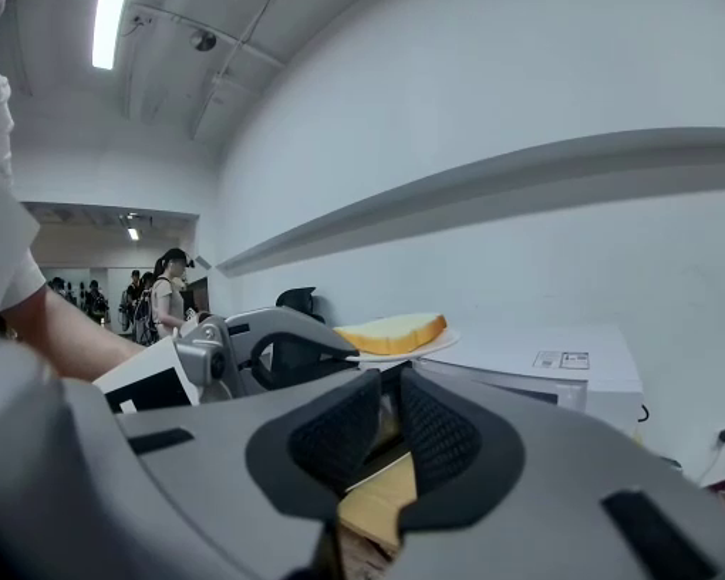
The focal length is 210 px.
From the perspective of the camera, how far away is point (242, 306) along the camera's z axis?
2291mm

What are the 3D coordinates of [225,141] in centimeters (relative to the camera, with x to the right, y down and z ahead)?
(-194.7, -194.5, 230.4)

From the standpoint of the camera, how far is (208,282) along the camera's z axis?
2.603 meters

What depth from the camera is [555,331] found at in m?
0.393

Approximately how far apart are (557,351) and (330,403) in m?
0.444

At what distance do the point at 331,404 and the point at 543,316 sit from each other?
77.4 centimetres

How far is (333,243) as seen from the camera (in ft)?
3.883

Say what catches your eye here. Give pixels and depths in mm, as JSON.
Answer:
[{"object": "bread", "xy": [391, 330], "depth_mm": 239}]

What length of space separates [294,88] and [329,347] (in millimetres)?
1874

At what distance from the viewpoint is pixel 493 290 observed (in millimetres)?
670

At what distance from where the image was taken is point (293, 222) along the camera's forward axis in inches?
46.28

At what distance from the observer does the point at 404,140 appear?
0.669 m

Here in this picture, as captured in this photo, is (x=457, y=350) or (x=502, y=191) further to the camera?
(x=502, y=191)

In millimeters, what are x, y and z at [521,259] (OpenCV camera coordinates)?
(526, -91, 595)

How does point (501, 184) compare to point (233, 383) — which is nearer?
point (233, 383)

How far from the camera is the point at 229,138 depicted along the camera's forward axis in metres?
2.186

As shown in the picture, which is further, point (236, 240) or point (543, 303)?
point (236, 240)

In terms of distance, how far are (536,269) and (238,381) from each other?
79.0cm
